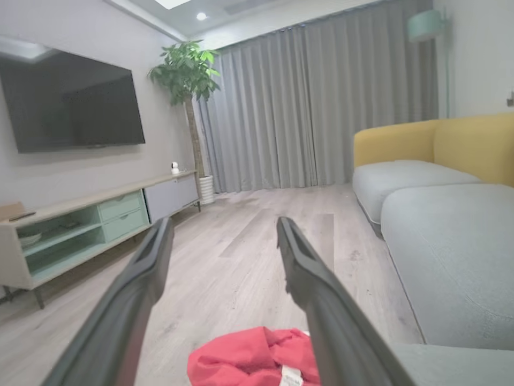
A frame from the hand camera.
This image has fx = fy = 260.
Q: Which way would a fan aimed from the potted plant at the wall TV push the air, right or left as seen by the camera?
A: Left
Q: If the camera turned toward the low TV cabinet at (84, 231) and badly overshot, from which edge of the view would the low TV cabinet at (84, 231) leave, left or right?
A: Right
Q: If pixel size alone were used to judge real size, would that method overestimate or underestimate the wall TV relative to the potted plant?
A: Overestimate
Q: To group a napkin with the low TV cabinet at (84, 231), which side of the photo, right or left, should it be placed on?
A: Left
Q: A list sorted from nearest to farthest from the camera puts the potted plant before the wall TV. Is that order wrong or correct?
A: Wrong
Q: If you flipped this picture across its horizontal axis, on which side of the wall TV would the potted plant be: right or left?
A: Right
